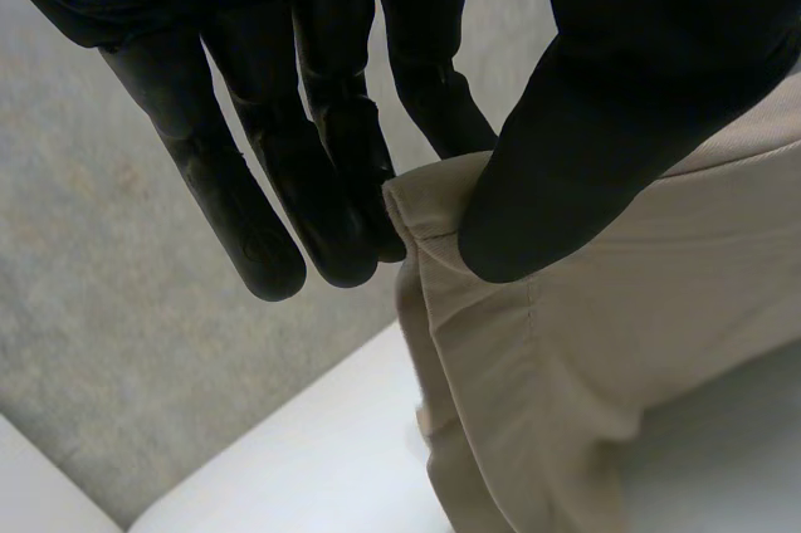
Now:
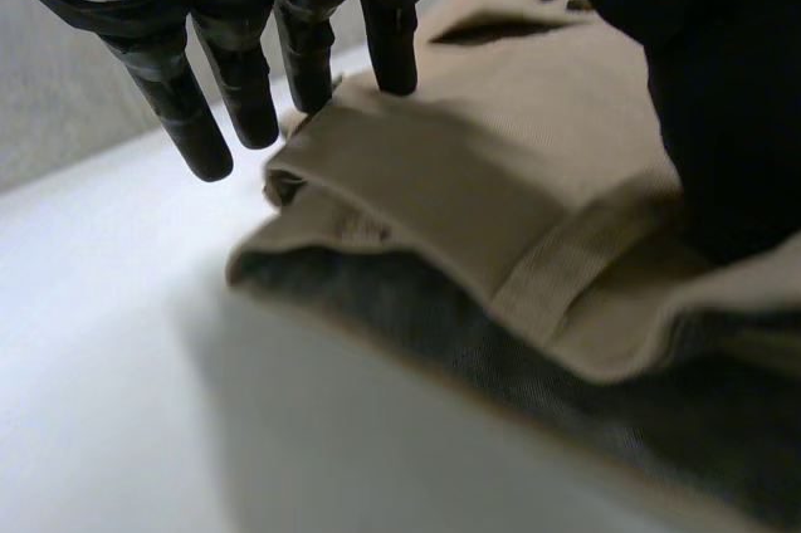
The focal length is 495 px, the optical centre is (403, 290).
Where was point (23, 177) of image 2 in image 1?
[351, 349]
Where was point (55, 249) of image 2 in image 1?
[399, 399]
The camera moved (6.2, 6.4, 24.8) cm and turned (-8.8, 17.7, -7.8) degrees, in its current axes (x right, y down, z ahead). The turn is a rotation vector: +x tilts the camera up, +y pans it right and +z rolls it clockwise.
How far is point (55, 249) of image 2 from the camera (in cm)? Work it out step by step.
Same point in image 1: (399, 399)
Lens distortion: small
Without the rotation = (399, 399) rotated by (8.8, -17.7, 7.8) degrees = (232, 312)
Shift in x = 232 − 55 = 177 px
Pixels from centre = 232 − 403 = -171 px
Depth = (focal length × move right − pixels from centre × move ahead) ÷ shift = (495 × 6.2 − (-171) × 24.8) ÷ 177 = (3069 − (-4240.8)) ÷ 177 = 7309.8 ÷ 177 = 41.3 cm
